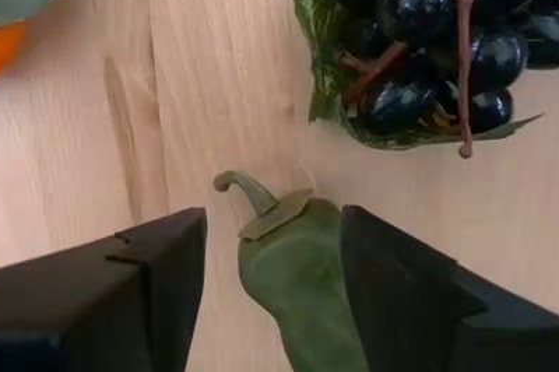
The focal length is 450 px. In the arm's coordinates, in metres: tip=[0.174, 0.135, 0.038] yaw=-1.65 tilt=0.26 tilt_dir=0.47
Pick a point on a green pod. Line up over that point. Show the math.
Green pod: pixel (289, 273)
Spot straight below the gripper: (275, 196)
Error right in the picture ≈ 0.005 m
Error up in the picture ≈ -0.019 m
Picture right, in the arm's axes = (cos(yaw), sin(yaw)) = (cos(-1.65), sin(-1.65)) = (-0.079, -0.997)
Picture up, in the arm's axes = (-sin(yaw), cos(yaw)) = (0.997, -0.079)
Move = error right × picture right + error up × picture up = 0.005 × (-0.079, -0.997) + (-0.019) × (0.997, -0.079) = (-0.019, -0.003) m
Target = tip + move = (0.174, 0.135) + (-0.019, -0.003) = (0.155, 0.132) m
Distance to move = √((-0.019)² + (-0.003)²) = 0.019 m
Lined up before the move (within 0.02 m)? 0.019 < 0.02, so yes
